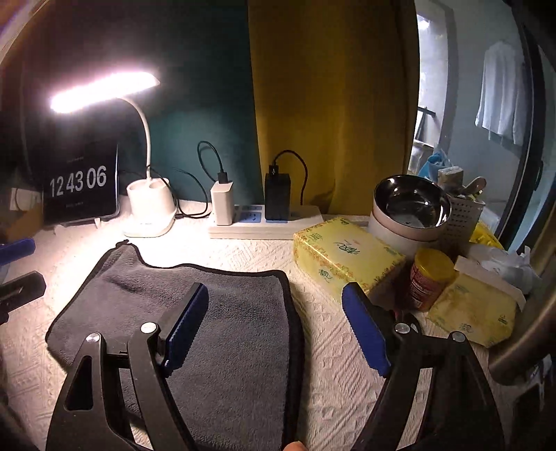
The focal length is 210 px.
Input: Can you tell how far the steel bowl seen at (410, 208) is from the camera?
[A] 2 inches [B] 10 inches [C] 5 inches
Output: B
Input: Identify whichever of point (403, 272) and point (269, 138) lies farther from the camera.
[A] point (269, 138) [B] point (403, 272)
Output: A
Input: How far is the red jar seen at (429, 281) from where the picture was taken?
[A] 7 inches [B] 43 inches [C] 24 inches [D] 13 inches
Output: A
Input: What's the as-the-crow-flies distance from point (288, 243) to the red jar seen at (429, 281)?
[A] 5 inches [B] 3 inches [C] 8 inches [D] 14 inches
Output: C
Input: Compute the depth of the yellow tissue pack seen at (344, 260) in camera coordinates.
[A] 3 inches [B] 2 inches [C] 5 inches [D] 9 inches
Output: D
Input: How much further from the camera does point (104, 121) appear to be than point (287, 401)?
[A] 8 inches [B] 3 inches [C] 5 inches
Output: A
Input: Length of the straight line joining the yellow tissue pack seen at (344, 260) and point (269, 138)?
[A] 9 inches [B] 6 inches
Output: A
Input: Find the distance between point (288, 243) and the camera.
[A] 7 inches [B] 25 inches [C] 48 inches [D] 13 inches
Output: D
